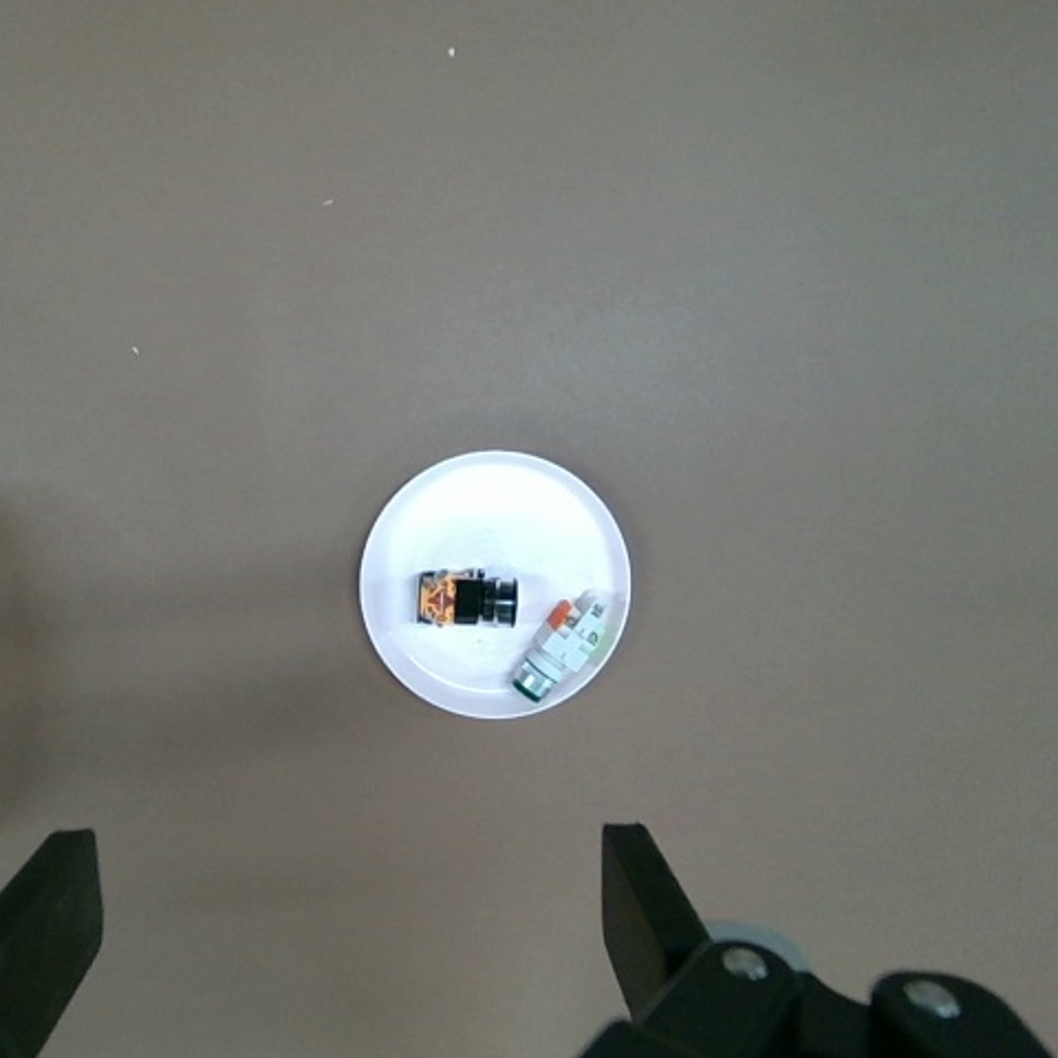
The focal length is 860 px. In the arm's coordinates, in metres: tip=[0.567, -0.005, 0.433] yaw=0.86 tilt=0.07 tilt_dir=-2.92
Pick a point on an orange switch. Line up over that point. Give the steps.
Orange switch: at (466, 598)
Going straight down, the gripper lands at: (419, 570)
Offset right in the picture ≈ 0.032 m
Offset up in the picture ≈ -0.016 m
Picture right, in the arm's axes = (cos(yaw), sin(yaw)) = (cos(0.86), sin(0.86)) = (0.652, 0.758)
Picture up, in the arm's axes = (-sin(yaw), cos(yaw)) = (-0.758, 0.652)
Move = offset right × picture right + offset up × picture up = 0.032 × (0.652, 0.758) + (-0.016) × (-0.758, 0.652) = (0.033, 0.014) m
Goal = tip + move = (0.567, -0.005) + (0.033, 0.014) = (0.600, 0.009) m
Distance to move = √(0.033² + 0.014²) = 0.036 m
Lined up already (within 0.02 m)? 0.036 ≥ 0.02, so no
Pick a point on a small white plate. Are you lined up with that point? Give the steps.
Small white plate: at (492, 505)
Going straight down, the gripper lands at: (419, 570)
Offset right in the picture ≈ 0.052 m
Offset up in the picture ≈ 0.044 m
Picture right, in the arm's axes = (cos(yaw), sin(yaw)) = (cos(0.86), sin(0.86)) = (0.652, 0.758)
Picture up, in the arm's axes = (-sin(yaw), cos(yaw)) = (-0.758, 0.652)
Move = offset right × picture right + offset up × picture up = 0.052 × (0.652, 0.758) + 0.044 × (-0.758, 0.652) = (0.001, 0.068) m
Goal = tip + move = (0.567, -0.005) + (0.001, 0.068) = (0.568, 0.063) m
Distance to move = √(0.001² + 0.068²) = 0.068 m
Lined up (within 0.02 m)? 0.068 ≥ 0.02, so no
